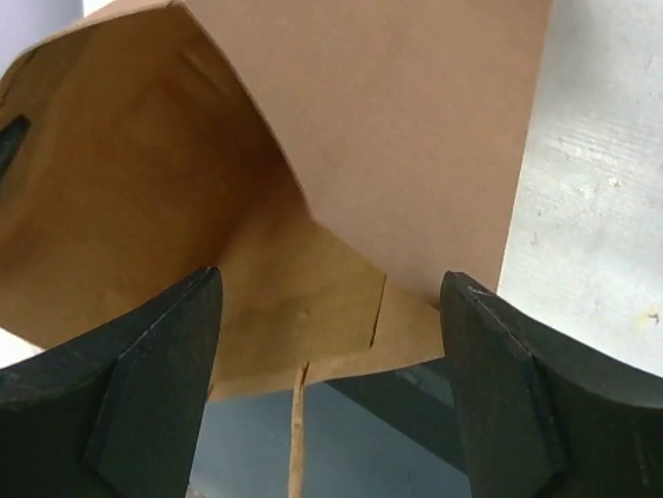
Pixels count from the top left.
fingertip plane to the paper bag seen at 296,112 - 2.4 centimeters
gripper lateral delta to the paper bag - Left: 0.8 centimeters
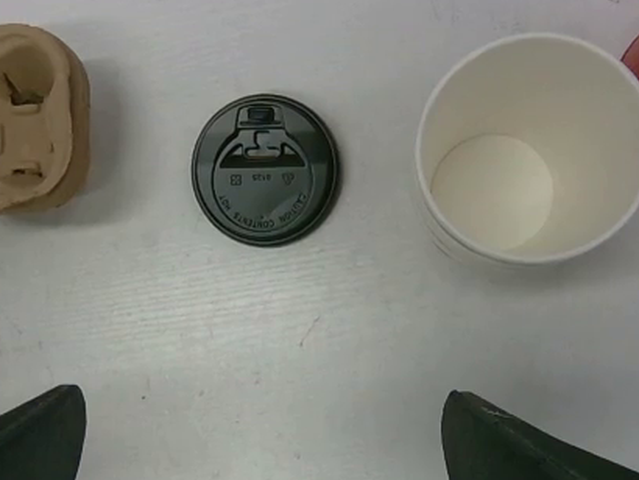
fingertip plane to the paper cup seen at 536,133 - 18.2 centimeters
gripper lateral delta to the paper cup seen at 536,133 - Right: 13.2 centimeters
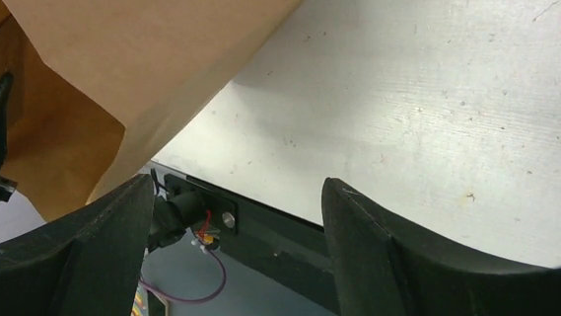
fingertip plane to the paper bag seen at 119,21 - 13.2 centimeters
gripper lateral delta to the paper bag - Left: 7.6 centimeters
